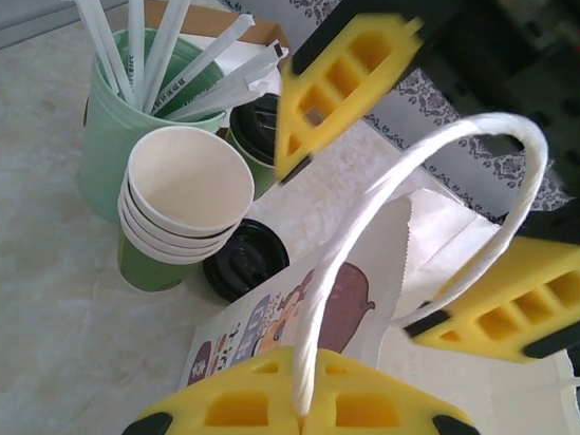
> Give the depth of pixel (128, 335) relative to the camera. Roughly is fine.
37 centimetres
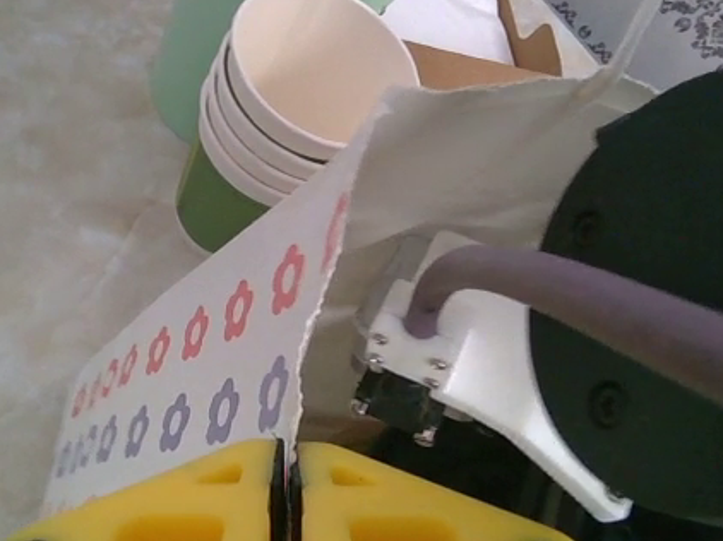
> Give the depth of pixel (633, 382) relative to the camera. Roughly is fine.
9 centimetres
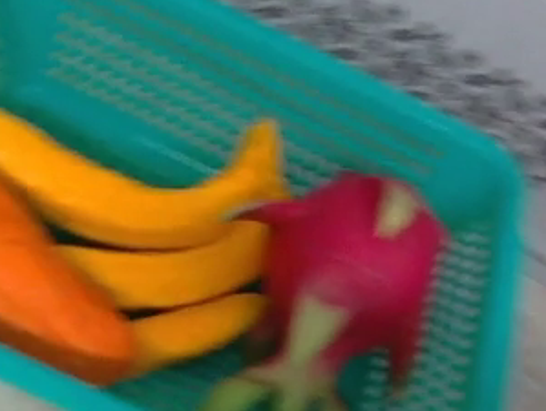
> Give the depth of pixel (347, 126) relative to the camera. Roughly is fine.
46 centimetres
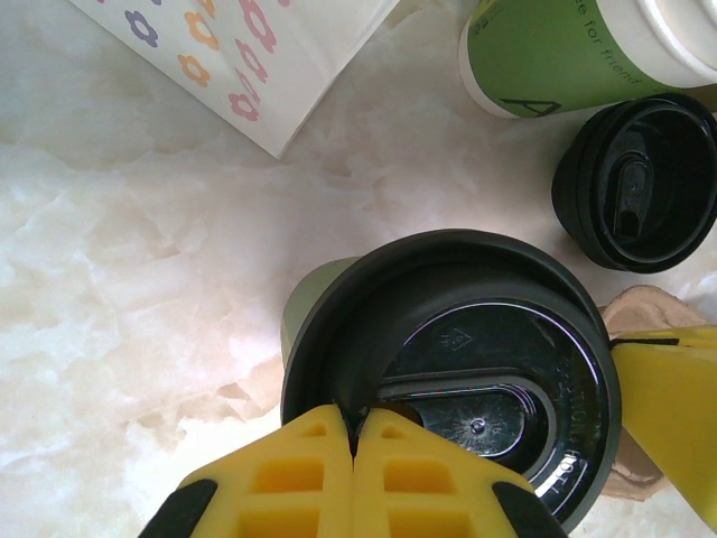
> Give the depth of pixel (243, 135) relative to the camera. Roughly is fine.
20 centimetres
